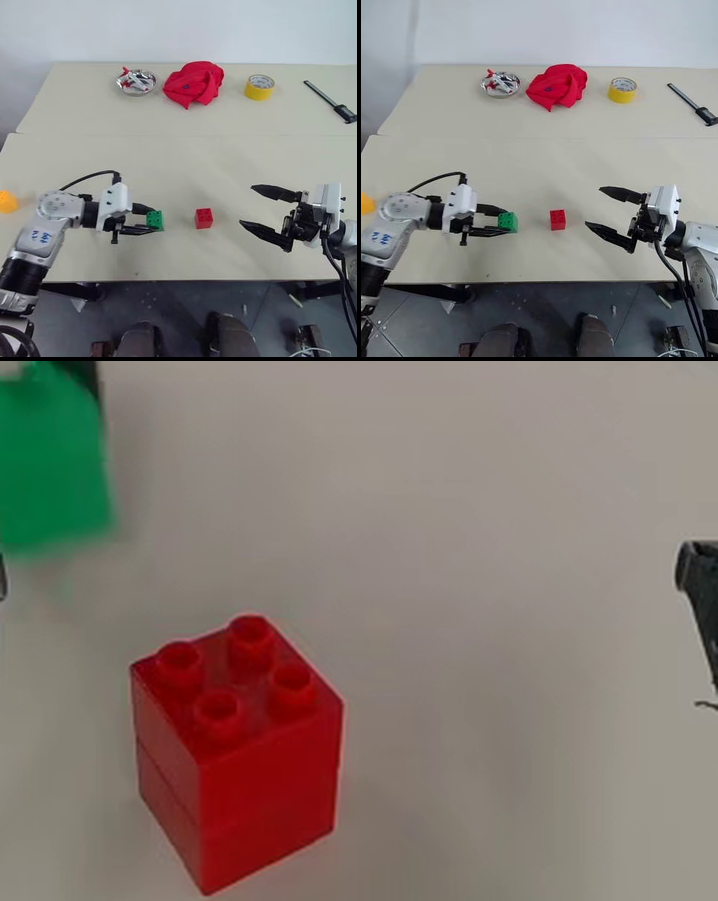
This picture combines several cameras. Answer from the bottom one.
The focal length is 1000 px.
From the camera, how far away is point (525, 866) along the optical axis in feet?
0.738

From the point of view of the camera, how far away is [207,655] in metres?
0.214

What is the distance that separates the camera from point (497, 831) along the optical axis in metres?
0.232

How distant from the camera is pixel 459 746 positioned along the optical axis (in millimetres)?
251

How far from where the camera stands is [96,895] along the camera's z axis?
0.697 ft

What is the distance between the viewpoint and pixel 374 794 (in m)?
0.238

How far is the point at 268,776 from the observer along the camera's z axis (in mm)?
204

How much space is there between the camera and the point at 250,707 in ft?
0.669

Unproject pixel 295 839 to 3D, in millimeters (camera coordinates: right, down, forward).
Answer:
(-14, 44, 221)

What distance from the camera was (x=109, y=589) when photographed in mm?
281

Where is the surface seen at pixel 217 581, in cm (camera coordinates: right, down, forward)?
(-4.1, -1.4, 28.8)
